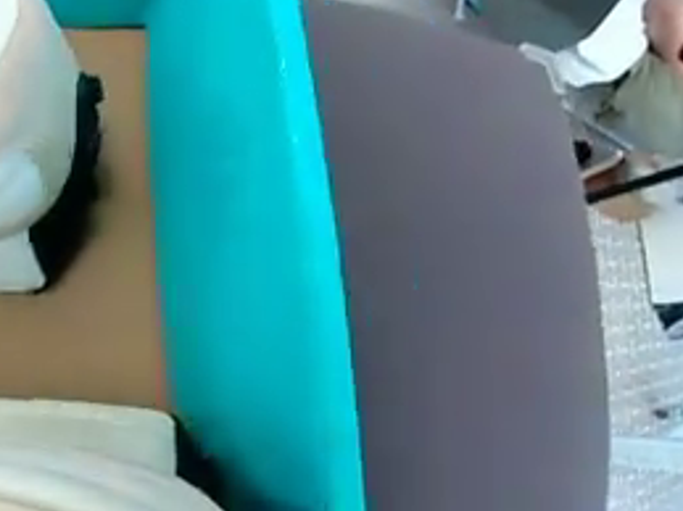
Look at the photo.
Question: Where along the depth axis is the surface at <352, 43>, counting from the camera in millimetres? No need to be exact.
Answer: 324 mm

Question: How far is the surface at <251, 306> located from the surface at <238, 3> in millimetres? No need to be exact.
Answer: 84 mm

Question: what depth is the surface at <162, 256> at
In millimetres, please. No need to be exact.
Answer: 226 mm

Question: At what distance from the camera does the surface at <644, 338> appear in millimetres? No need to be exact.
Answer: 1768 mm

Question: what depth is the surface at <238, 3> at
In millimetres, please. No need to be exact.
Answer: 142 mm

